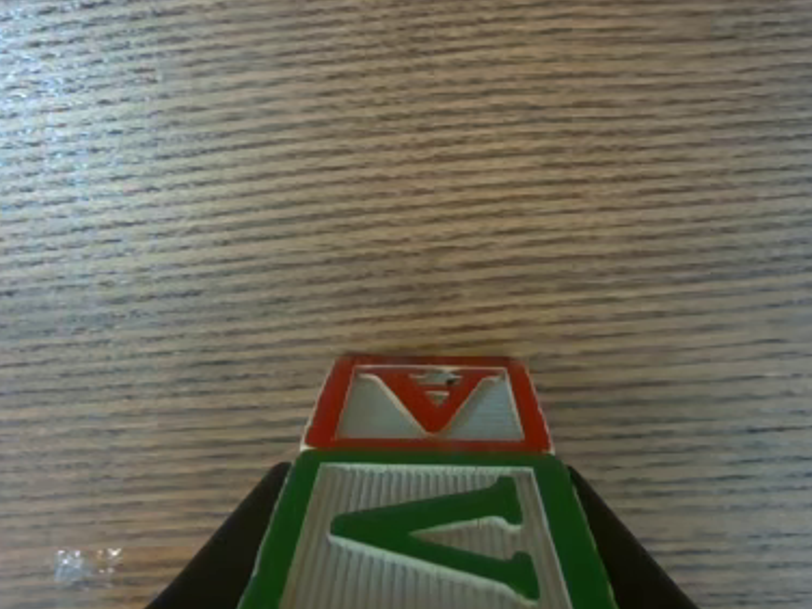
How far off is the top cube from whoever took this picture? -> It's 4 inches away.
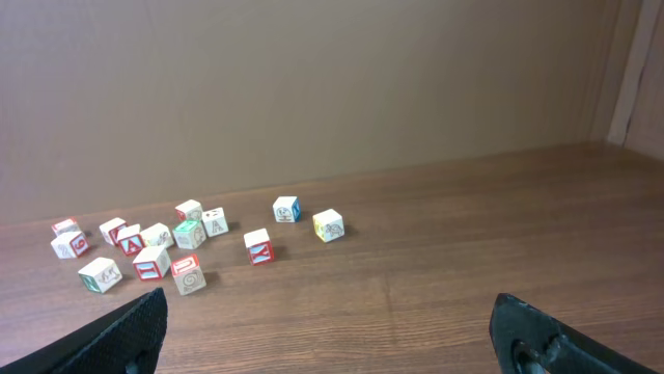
How far off is the pale cube seen at column 328, row 222 from whoever took this picture? -> It's 18 inches away.
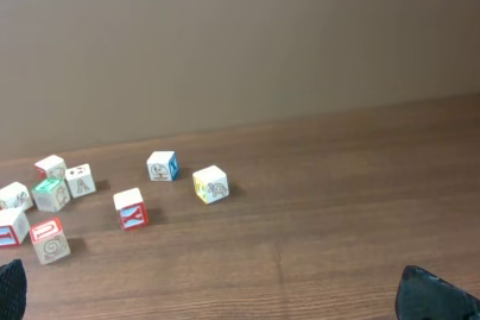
How far off is the top cube seen at column 163, row 160 from whoever took this picture? -> It's 20 inches away.
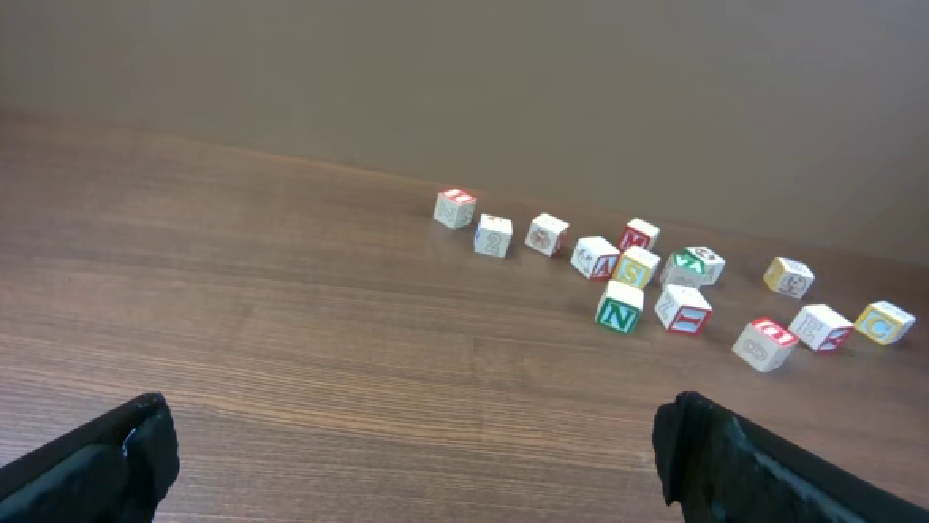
How far off is the pale cube seen at column 597, row 254 from whoever took this picture? -> It's 19 inches away.
